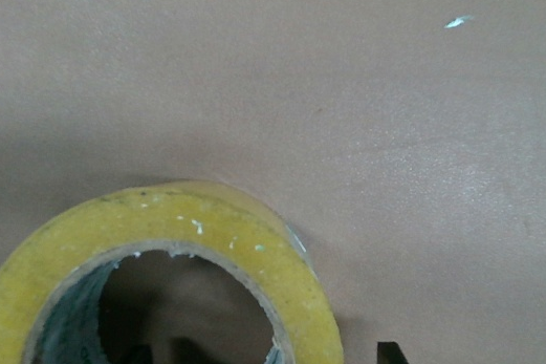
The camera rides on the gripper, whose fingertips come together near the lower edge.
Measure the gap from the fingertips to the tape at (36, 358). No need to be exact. 8 cm
